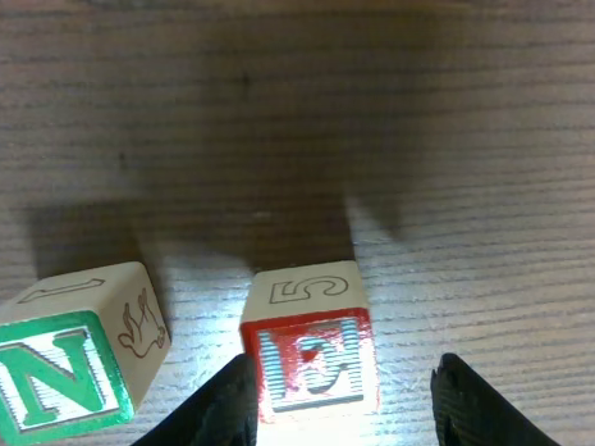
### Relative to my fingertips, how far to the side is the cube at 64,351?
0.059 metres to the left

### Vertical misalignment, gripper frame, to the cube at 64,351: how much and which way?
0.009 metres up

